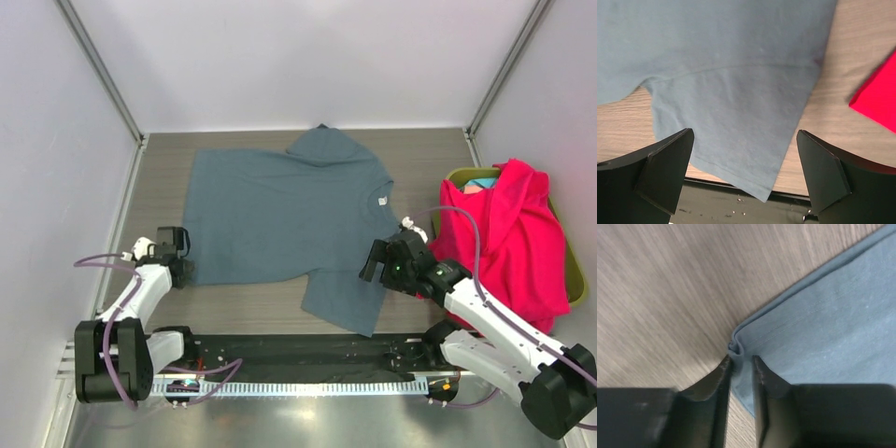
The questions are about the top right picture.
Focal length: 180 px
Q1. Do you know how far the fingertips are from the sleeve at 737,135? Roughly is fine.
A1. about 8 centimetres

